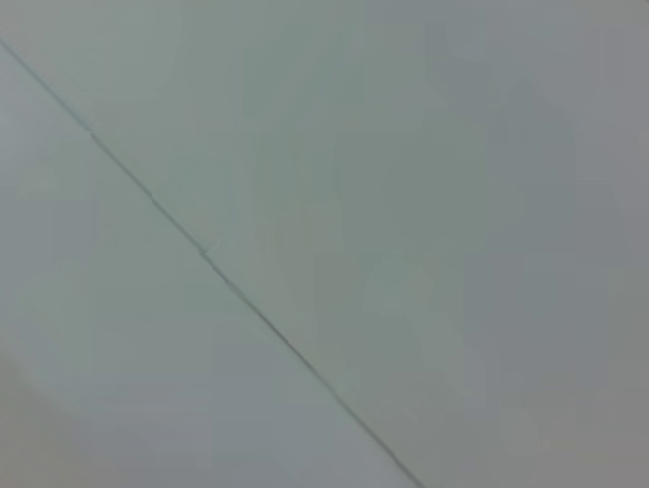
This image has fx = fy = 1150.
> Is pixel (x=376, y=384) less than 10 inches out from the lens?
nope
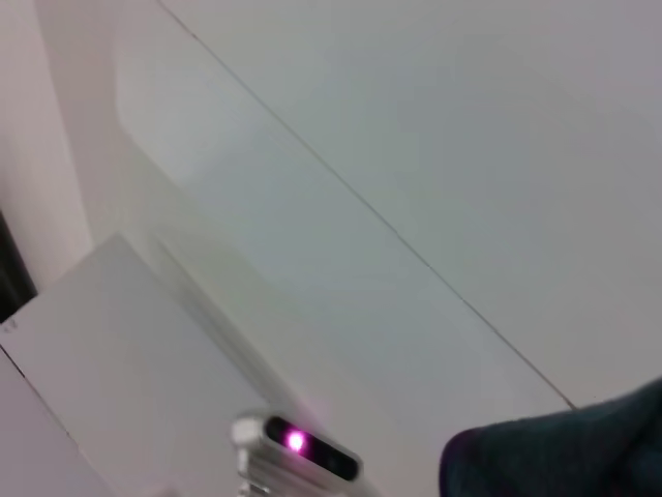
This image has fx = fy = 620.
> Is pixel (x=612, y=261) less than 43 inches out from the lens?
yep
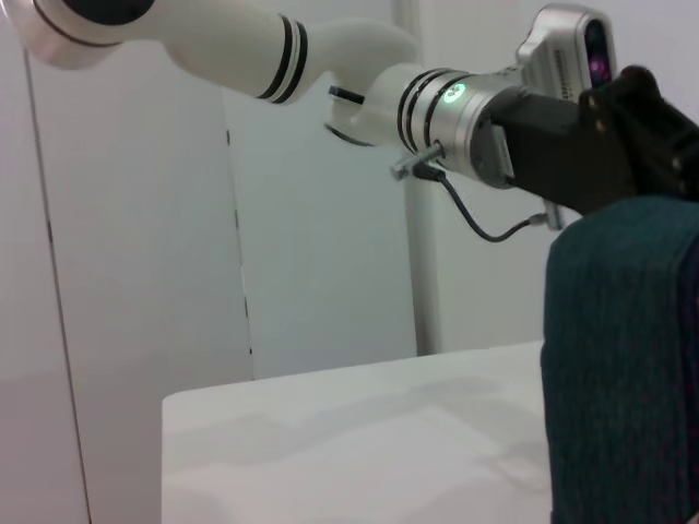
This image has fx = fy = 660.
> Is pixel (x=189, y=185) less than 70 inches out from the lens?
yep
